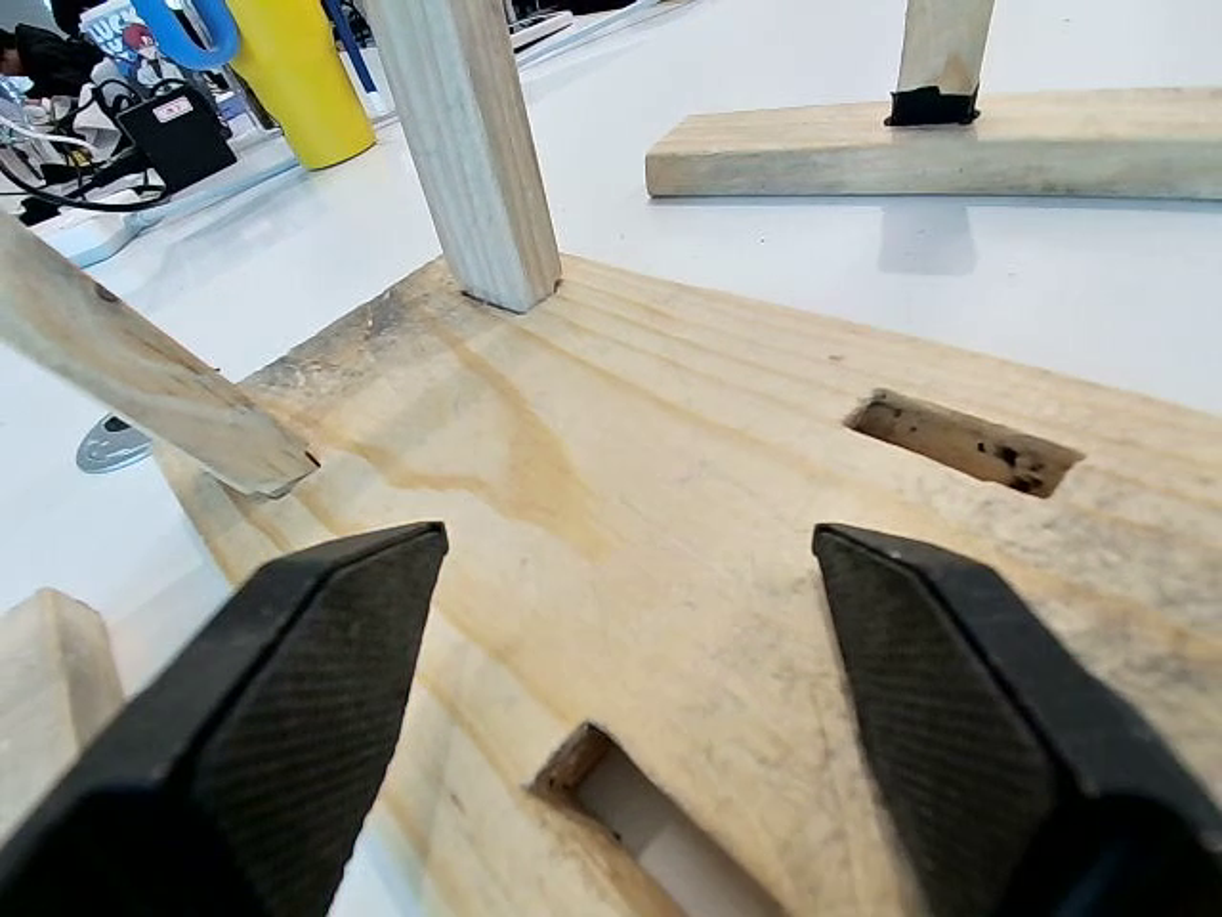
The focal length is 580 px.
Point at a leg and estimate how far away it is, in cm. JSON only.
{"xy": [464, 144], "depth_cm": 17.4}
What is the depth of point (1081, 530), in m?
0.095
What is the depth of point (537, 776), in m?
0.092
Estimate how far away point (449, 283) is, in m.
0.225
